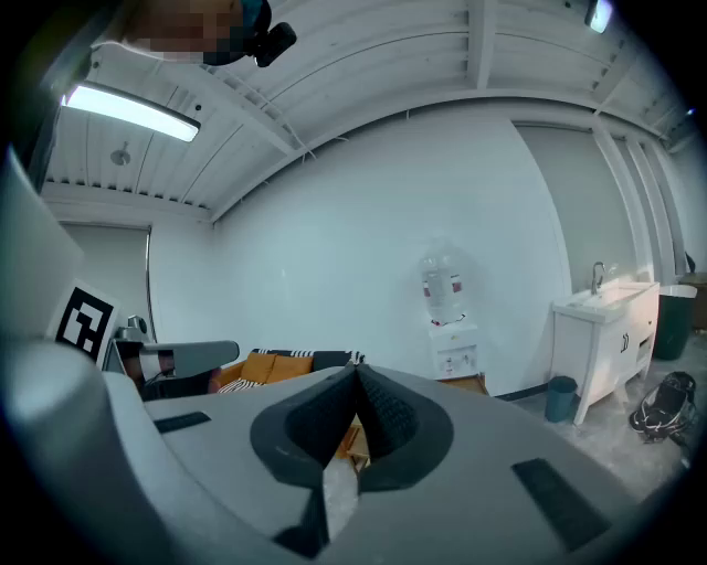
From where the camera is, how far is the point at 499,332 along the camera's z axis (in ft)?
3.280

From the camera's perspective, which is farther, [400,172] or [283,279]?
[283,279]

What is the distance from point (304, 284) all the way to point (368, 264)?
0.687 meters

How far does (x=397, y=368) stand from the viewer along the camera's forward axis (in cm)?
130.3

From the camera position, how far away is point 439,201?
1.148 metres

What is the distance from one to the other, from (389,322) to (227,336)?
2.595 m

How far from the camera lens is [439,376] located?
3.042 feet

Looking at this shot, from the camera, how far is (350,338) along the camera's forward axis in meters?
1.453

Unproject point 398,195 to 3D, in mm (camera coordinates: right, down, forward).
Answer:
(343, -732, 1265)

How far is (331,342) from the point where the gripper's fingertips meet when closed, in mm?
1523

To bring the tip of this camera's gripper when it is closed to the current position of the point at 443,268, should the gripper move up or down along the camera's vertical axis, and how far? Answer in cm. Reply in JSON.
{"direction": "up", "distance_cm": 14.7}

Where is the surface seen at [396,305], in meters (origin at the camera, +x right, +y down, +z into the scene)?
(0.312, 0.167, 1.298)

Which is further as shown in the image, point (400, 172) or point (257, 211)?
point (257, 211)

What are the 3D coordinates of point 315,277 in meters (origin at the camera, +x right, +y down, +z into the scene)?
(-0.397, -0.064, 1.573)

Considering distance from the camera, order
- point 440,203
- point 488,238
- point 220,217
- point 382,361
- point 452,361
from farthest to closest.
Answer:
point 220,217
point 382,361
point 440,203
point 488,238
point 452,361

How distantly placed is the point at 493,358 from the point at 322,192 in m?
2.112

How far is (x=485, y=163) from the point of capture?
98.4 cm

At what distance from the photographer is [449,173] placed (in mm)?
1103

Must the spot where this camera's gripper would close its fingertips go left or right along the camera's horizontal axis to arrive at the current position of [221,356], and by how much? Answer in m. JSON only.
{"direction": "left", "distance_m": 0.148}

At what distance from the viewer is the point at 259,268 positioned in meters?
1.878

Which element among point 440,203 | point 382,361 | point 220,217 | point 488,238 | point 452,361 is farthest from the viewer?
point 220,217

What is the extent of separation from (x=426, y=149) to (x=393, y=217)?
714 mm

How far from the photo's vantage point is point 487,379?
1020 millimetres

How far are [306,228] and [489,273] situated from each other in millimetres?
1658

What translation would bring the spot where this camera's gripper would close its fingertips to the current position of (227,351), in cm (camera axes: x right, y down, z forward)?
(-14.6, 2.7, 5.3)

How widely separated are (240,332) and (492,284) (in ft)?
9.733

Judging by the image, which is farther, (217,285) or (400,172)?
(217,285)
